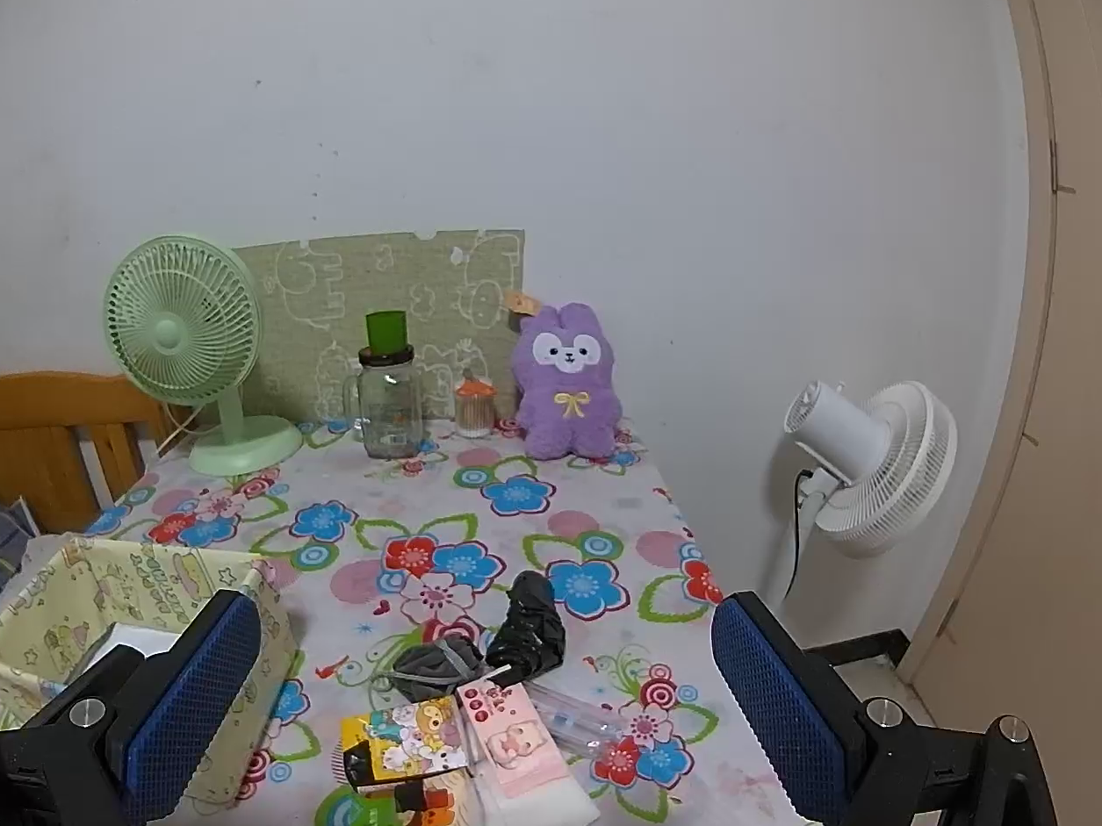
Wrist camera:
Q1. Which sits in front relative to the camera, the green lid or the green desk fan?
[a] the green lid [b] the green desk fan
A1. b

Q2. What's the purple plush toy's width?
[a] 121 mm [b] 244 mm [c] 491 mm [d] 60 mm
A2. a

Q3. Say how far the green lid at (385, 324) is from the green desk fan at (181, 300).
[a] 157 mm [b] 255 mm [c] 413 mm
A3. b

